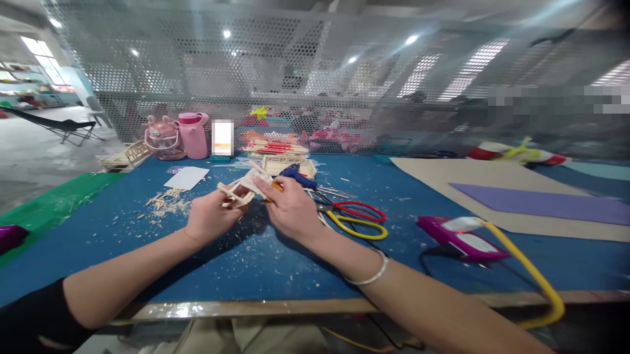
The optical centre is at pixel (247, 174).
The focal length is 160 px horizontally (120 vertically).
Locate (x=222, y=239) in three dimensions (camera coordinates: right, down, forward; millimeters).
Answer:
(-45, 156, 283)

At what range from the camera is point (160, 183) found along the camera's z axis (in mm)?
439

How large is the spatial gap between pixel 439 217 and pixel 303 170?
315mm

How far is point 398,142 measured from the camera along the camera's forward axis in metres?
0.697

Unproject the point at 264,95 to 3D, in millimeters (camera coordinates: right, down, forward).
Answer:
(57, -348, 521)

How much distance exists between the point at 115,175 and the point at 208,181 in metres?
0.302

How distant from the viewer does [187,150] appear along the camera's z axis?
568 mm

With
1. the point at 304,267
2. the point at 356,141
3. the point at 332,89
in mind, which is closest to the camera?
the point at 304,267

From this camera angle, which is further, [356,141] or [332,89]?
[356,141]

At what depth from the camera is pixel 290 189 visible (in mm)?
244

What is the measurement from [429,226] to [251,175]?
38.3 cm

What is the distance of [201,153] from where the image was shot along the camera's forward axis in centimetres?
58.4

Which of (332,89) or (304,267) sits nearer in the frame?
(304,267)

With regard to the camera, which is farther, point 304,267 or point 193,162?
point 193,162

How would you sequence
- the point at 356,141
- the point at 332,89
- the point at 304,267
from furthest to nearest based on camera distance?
the point at 356,141
the point at 332,89
the point at 304,267

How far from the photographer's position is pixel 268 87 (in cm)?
50.5

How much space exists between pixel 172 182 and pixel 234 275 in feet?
1.092

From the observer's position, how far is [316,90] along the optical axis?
0.501 meters

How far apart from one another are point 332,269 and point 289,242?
7.7 centimetres

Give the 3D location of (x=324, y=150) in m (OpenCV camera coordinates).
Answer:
(0.326, -0.132, 0.661)

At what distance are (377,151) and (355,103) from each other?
30.3cm

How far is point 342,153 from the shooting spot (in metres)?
0.669

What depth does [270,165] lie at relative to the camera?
0.522m
